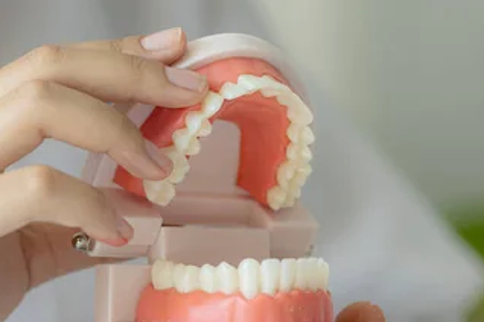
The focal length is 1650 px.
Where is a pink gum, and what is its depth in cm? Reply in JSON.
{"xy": [235, 309], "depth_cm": 48.4}
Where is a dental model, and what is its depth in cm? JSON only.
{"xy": [221, 222], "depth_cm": 54.4}
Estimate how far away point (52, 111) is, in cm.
48.0
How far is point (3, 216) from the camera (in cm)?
47.3
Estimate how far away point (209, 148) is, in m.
0.546
